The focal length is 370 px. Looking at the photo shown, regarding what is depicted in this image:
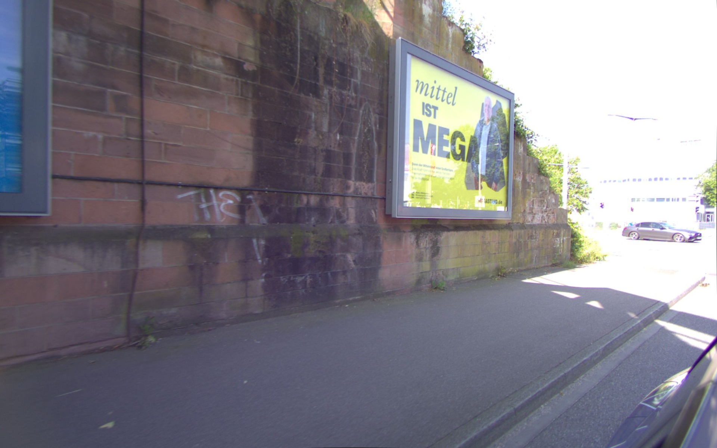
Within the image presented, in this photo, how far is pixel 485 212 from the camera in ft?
25.3

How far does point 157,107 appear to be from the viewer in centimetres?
399

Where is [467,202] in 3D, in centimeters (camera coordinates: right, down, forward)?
(227, -33, 743)

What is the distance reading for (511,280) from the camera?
8.00 m

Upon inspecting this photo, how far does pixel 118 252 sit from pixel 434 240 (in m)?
5.11

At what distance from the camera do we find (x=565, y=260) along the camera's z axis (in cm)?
1105

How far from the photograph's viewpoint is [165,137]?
404 centimetres

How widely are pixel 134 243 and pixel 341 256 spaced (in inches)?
108

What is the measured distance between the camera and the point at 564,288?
24.2ft

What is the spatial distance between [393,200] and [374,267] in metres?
1.09

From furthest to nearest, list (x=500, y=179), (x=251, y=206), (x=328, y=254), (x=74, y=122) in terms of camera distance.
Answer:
(x=500, y=179) > (x=328, y=254) > (x=251, y=206) > (x=74, y=122)

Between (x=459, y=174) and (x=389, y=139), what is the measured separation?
1.86m

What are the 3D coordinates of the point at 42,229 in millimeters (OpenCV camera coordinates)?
(-2827, 87, 3362)

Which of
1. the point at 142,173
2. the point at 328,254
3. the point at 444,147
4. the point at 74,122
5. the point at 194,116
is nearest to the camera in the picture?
the point at 74,122

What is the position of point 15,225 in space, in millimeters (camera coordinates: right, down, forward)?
(-2986, 46, 3268)

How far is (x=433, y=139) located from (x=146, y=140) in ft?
15.0

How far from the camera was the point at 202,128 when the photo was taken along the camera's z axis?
4268 millimetres

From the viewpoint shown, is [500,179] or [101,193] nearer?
[101,193]

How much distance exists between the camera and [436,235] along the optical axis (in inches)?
278

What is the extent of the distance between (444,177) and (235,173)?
12.8 feet

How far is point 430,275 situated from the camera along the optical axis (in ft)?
22.9

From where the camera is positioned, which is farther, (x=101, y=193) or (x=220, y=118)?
(x=220, y=118)
